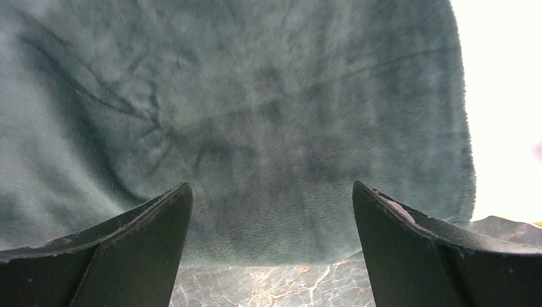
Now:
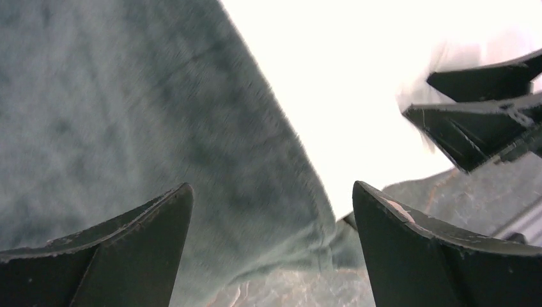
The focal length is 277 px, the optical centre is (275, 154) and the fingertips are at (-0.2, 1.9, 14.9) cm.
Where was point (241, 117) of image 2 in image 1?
[442, 108]
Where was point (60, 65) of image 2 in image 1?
[294, 25]
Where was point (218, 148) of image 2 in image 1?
[419, 126]
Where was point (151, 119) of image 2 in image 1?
[367, 88]
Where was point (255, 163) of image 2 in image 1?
[439, 148]
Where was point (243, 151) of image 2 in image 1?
[434, 135]
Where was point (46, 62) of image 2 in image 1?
[281, 21]
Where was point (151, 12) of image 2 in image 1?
[400, 9]
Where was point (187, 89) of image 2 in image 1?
[411, 73]
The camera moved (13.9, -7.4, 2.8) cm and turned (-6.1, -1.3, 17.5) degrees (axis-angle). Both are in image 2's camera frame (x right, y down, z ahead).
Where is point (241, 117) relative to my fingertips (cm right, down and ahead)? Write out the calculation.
Match in image 1: (442, 108)
Lens distortion: small
Without the rotation = (442, 108) rotated by (6.1, 1.3, -17.5) degrees = (429, 25)
Shift in x = 429 - 241 = 188 px
Pixels from centre = 429 - 275 = 154 px
Depth = (focal length × move right - pixels from centre × move ahead) / shift = (277 × 13.9 - 154 × 2.8) / 188 = (3850.3 - 431.2) / 188 = 3419.1 / 188 = 18.2 cm
Right of the camera = (x - centre x) × depth / focal length = (241 - 275) × 18.2 / 277 = -2.2 cm
Down from the camera = (y - centre y) × depth / focal length = (117 - 154) × 18.2 / 277 = -2.4 cm
From the fingertips = (right, down, depth) - fingertips = (-2.2, -2.4, 18.2) - (-0.2, 1.9, 14.9) = (-2.0, -4.3, 3.3) cm
Is that point where the fingertips would close? no
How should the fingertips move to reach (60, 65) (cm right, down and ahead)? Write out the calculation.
Match in image 1: (294, 25)
Lens distortion: small
Without the rotation = (294, 25) rotated by (6.1, 1.3, -17.5) degrees = (255, -13)
Shift in x = 255 - 60 = 195 px
Pixels from centre = 255 - 275 = -20 px
Depth = (focal length × move right - pixels from centre × move ahead) / shift = (277 × 13.9 - (-20) × 2.8) / 195 = (3850.3 - (-56)) / 195 = 3906.3 / 195 = 20.0 cm
Right of the camera ≈ -15.7 cm
Down from the camera ≈ -6.5 cm
From the fingertips = (right, down, depth) - fingertips = (-15.7, -6.5, 20.0) - (-0.2, 1.9, 14.9) = (-15.5, -8.4, 5.1) cm
Is that point where the fingertips would close? no
